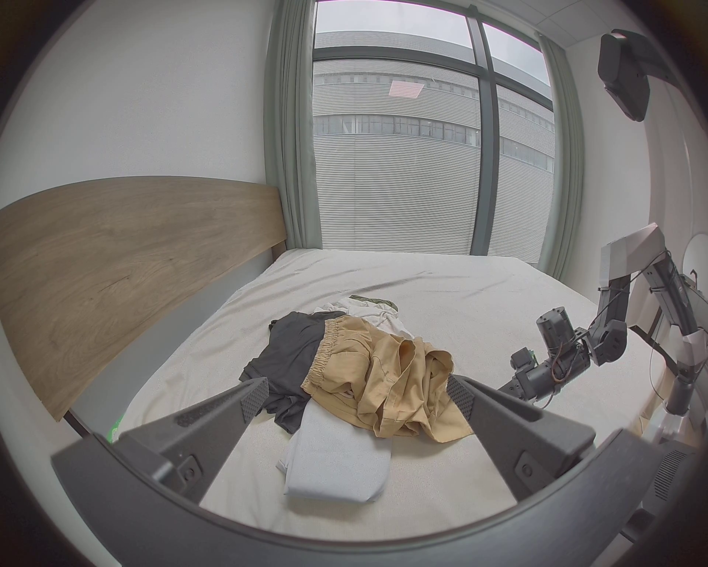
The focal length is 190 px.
### the camera and the spot at pixel (240, 258) more than 50 inches apart? Reply YES or NO.
NO

### Which has more distance from the camera: the spot at pixel (401, 362) or the spot at pixel (340, 223)?
spot at pixel (340, 223)

### which is deeper the spot at pixel (308, 148) or the spot at pixel (431, 241)
spot at pixel (431, 241)

### Let me know the depth of the spot at pixel (490, 141). (Unit: inches) Digits only.
42.7

### Compute the depth of the spot at pixel (349, 131) in camera coordinates. (Unit: inches) Digits only.
48.0

